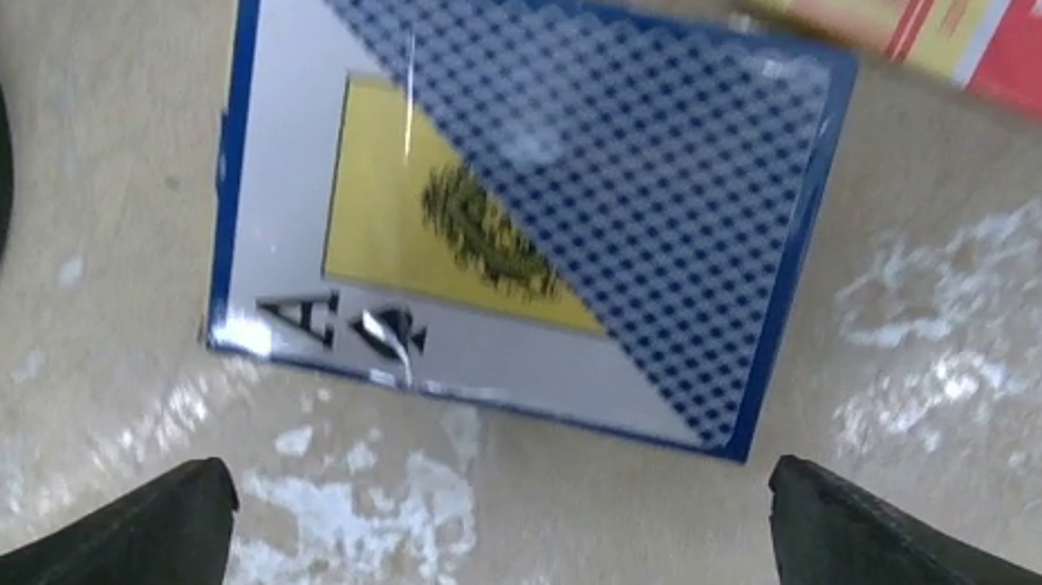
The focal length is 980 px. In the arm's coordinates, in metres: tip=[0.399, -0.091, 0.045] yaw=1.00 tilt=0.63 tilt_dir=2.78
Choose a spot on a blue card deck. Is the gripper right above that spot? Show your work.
Blue card deck: pixel (523, 252)
Spot straight below the gripper: (521, 467)
Error right in the picture ≈ 0.004 m
Error up in the picture ≈ 0.043 m
Picture right, in the arm's axes = (cos(yaw), sin(yaw)) = (cos(1.00), sin(1.00)) = (0.540, 0.841)
Picture up, in the arm's axes = (-sin(yaw), cos(yaw)) = (-0.841, 0.540)
Move = error right × picture right + error up × picture up = 0.004 × (0.540, 0.841) + 0.043 × (-0.841, 0.540) = (-0.034, 0.027) m
New position = tip + move = (0.399, -0.091) + (-0.034, 0.027) = (0.365, -0.064) m
Distance to move = √((-0.034)² + 0.027²) = 0.043 m
Lined up (within 0.02 m)? 0.043 ≥ 0.02, so no
